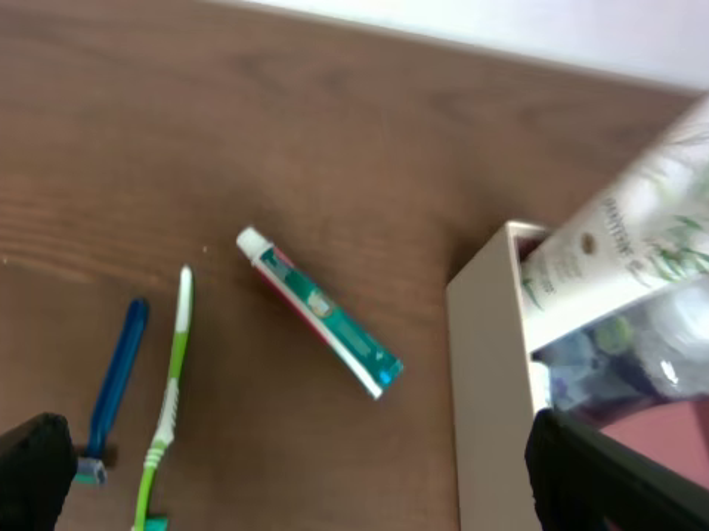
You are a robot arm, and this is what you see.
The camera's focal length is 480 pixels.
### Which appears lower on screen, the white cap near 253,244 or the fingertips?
In the image, the fingertips appear lower than the white cap near 253,244.

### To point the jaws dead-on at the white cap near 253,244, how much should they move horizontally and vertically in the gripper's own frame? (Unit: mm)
Move 25 mm left and 63 mm down.

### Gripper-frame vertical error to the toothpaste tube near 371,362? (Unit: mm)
It's 125 mm down.

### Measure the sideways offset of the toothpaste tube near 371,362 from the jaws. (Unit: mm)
It comes to 55 mm right.

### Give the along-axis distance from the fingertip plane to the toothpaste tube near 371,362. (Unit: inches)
Estimated 7.4 in.

